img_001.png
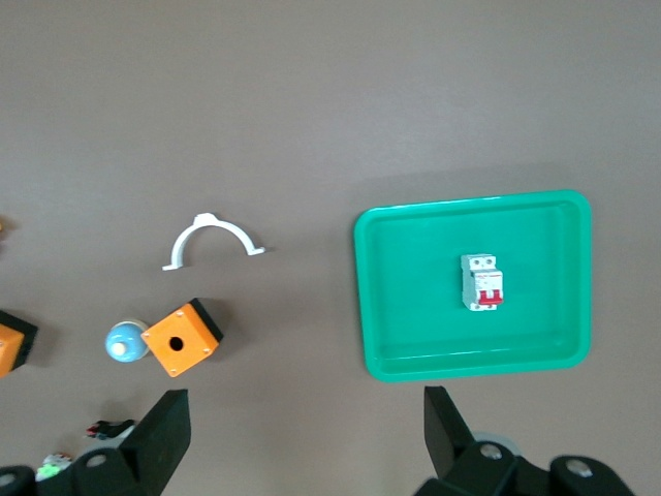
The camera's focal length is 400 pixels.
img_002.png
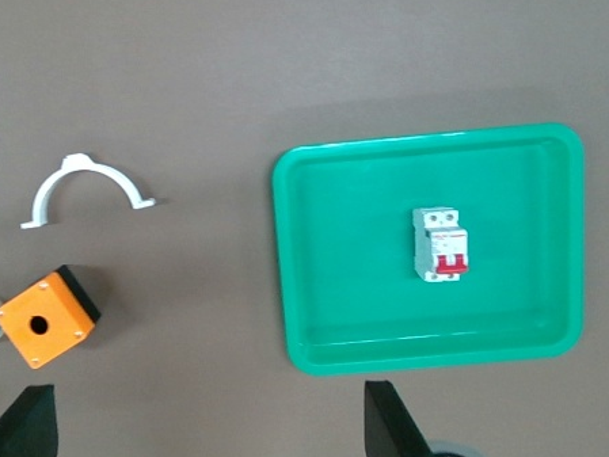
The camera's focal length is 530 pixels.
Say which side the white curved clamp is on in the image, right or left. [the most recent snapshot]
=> Left
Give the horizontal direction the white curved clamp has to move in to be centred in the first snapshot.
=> Right
